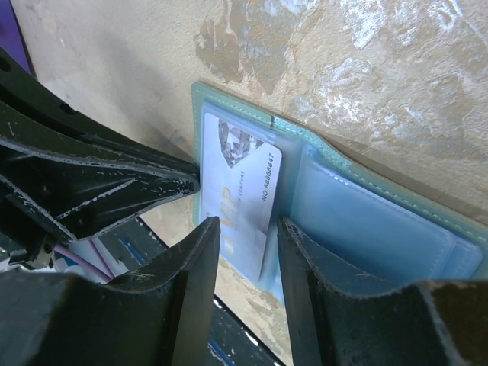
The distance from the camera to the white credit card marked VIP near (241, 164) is 14.7 cm.
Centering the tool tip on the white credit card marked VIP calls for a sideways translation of 0.3 cm left.
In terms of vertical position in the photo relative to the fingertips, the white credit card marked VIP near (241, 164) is further up.
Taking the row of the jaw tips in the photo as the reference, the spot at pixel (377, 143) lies above it.
